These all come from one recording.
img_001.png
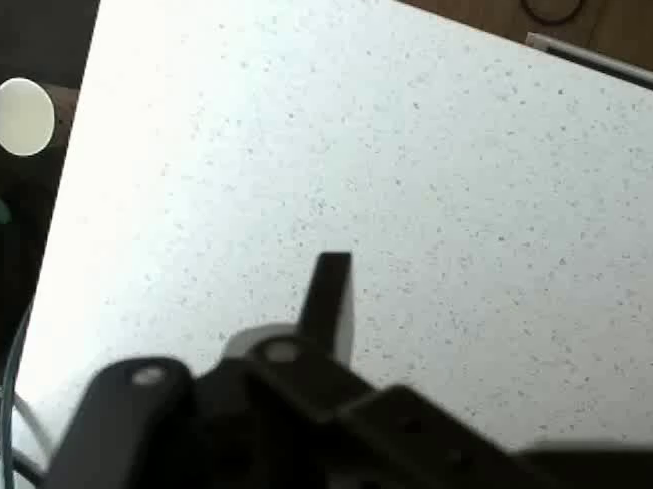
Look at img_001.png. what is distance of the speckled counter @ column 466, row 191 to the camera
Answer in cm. 45.5
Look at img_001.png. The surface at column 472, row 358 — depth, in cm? 48.1
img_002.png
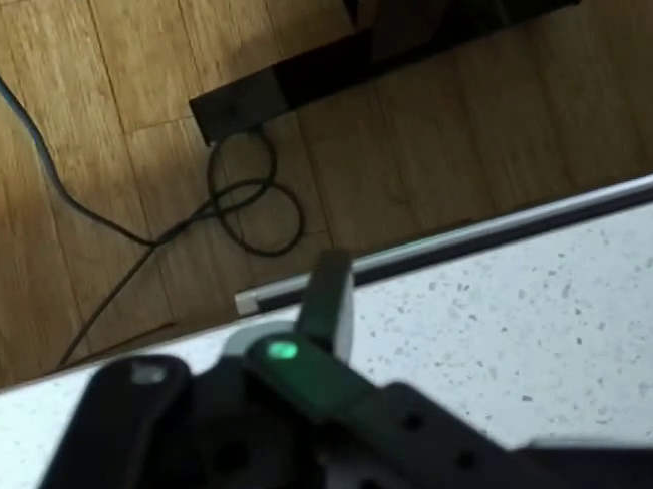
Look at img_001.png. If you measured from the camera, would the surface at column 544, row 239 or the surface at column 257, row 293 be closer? surface at column 544, row 239
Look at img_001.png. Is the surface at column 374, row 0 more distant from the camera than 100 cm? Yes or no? No.
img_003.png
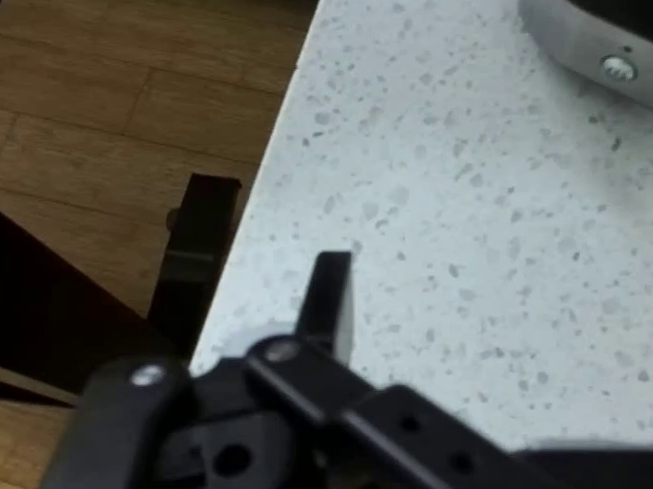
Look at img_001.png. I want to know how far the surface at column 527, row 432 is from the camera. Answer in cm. 48.1
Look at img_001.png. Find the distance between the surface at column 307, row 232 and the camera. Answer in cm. 49.6
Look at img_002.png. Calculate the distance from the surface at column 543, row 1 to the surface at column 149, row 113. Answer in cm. 64.4
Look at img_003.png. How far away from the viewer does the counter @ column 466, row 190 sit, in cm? 20.3
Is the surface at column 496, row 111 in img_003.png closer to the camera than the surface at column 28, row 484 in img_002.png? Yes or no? Yes.
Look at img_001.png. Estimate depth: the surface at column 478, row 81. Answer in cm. 43.5
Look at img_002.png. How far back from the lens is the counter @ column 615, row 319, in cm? 29.3
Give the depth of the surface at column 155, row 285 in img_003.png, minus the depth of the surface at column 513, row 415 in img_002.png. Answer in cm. 77.0
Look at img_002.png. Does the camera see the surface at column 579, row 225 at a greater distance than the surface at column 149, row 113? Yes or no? No.
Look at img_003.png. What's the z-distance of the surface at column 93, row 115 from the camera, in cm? 127.1
